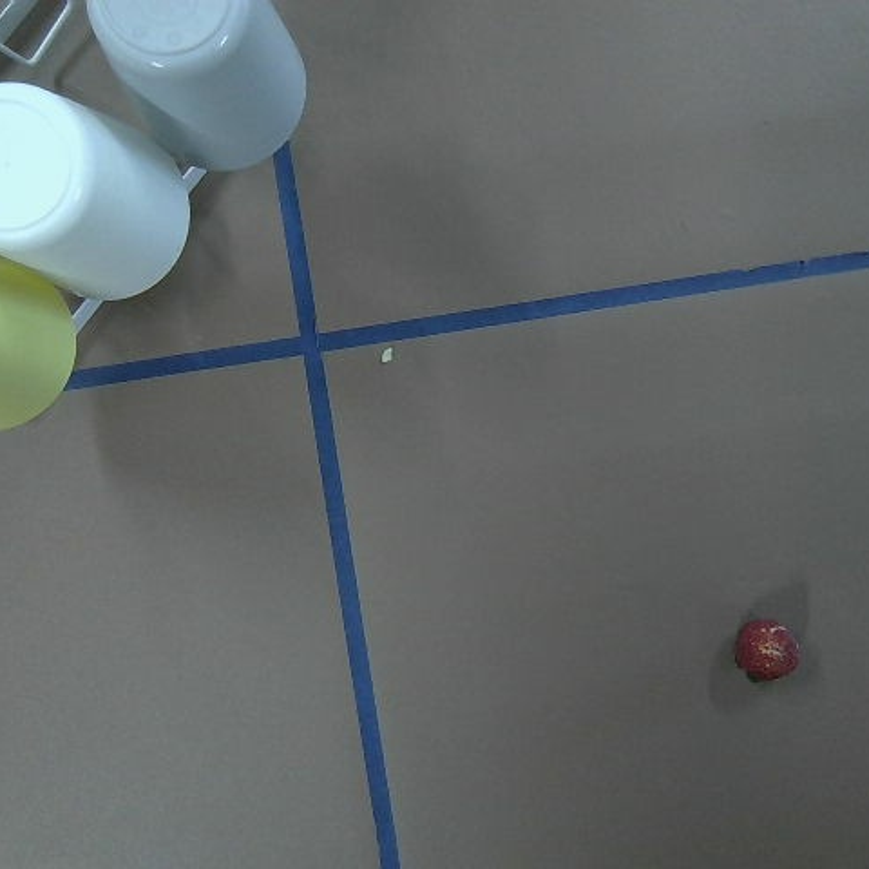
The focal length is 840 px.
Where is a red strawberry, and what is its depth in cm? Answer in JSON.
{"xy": [768, 647], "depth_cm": 41.1}
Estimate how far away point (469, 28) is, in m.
0.446
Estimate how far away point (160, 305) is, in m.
0.440
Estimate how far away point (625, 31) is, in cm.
44.7
